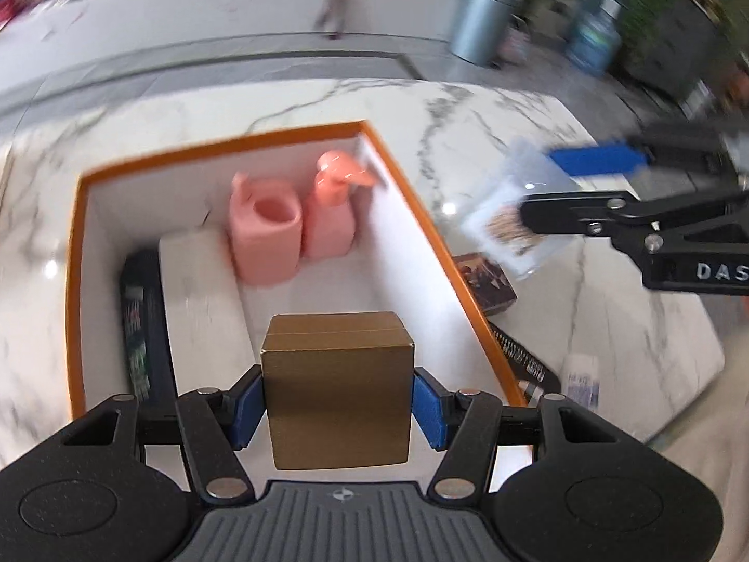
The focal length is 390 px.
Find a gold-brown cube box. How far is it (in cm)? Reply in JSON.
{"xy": [338, 392], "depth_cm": 12.6}
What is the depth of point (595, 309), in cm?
35.5
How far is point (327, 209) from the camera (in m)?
0.287
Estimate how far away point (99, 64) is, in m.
1.181
